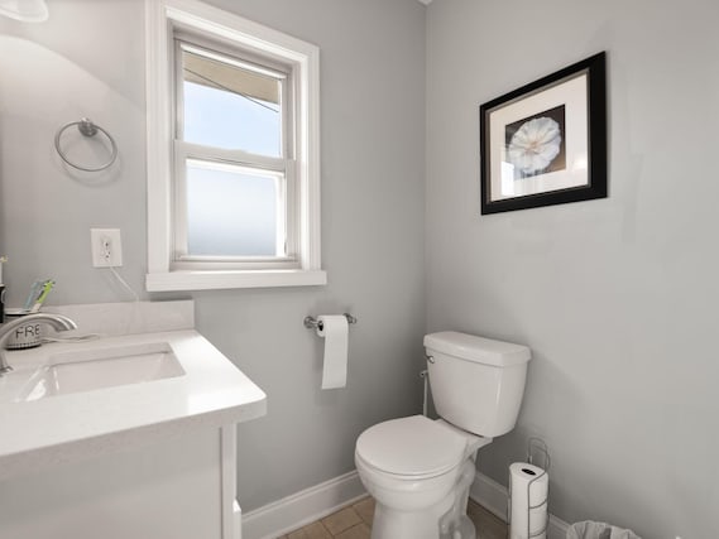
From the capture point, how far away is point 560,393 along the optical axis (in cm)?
139

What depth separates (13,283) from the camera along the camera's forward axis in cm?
106

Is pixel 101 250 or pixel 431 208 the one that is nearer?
pixel 101 250

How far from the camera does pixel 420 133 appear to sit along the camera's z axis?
6.36ft

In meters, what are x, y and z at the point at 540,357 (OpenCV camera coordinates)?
(0.73, 0.36, 1.44)

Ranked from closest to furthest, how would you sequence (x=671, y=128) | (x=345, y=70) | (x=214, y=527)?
1. (x=214, y=527)
2. (x=671, y=128)
3. (x=345, y=70)

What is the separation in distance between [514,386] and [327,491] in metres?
0.94

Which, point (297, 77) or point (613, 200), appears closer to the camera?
point (613, 200)

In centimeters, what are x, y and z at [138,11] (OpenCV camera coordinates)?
(-74, -87, 122)

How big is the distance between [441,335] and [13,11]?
1.72m

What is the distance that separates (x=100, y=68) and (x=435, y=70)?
1493 millimetres

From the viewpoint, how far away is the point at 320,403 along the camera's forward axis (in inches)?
63.7

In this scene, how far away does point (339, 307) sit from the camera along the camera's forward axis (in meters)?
1.67

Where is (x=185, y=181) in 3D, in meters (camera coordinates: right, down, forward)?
(-0.67, -0.34, 1.41)

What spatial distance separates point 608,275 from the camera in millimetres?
1244

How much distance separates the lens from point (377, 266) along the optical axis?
5.86 feet

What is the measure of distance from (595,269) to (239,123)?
152 cm

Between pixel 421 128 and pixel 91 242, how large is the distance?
1578mm

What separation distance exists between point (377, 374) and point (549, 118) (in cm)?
135

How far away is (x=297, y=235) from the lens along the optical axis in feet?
5.39

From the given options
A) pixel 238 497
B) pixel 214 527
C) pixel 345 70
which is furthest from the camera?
pixel 345 70

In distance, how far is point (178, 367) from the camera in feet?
2.97

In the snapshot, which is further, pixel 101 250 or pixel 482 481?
pixel 482 481
